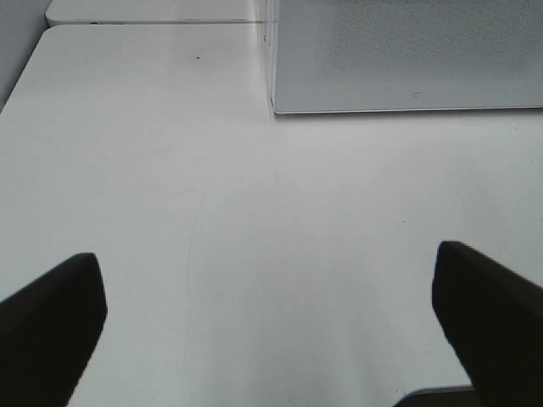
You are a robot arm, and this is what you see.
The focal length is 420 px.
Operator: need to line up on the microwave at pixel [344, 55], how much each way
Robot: Right by 3.5 inches / up by 1.6 inches
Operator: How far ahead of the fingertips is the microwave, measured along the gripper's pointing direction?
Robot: 15.3 inches
